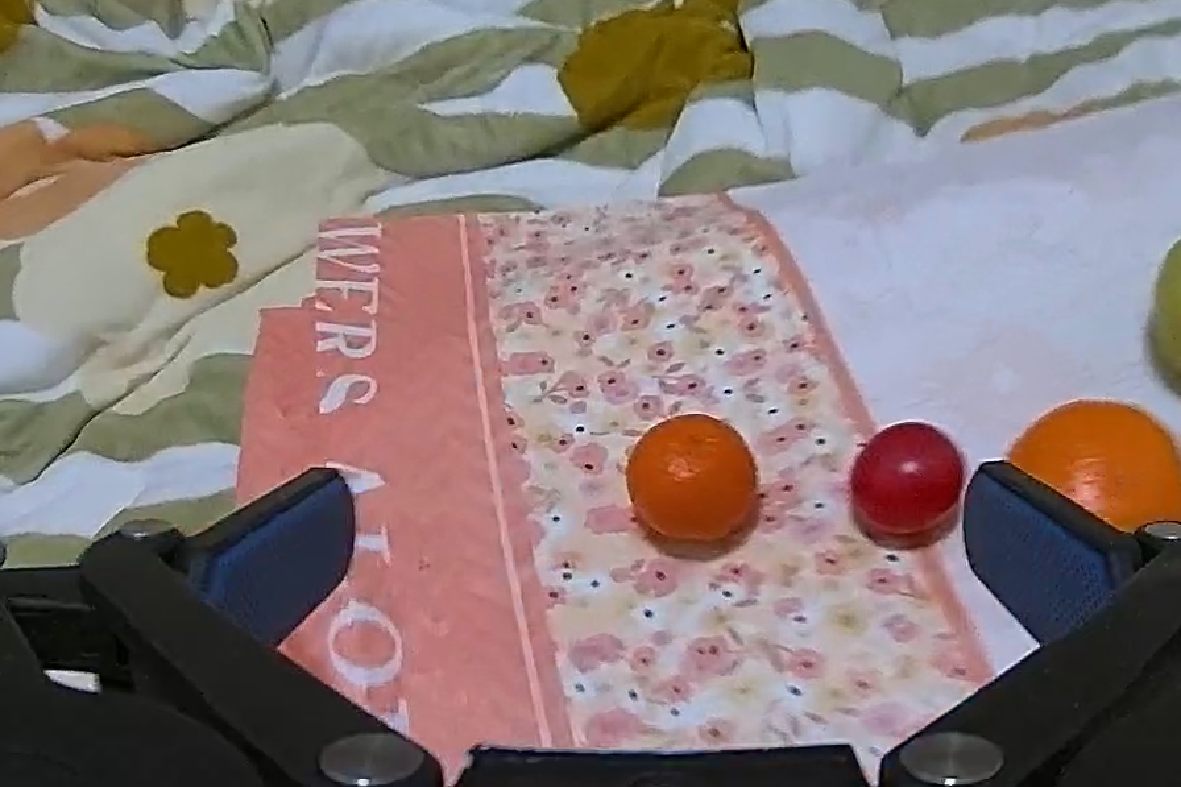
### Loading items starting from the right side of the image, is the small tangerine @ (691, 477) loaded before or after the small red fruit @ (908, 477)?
after

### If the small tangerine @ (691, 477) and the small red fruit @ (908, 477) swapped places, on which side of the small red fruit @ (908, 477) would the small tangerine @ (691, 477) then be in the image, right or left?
right

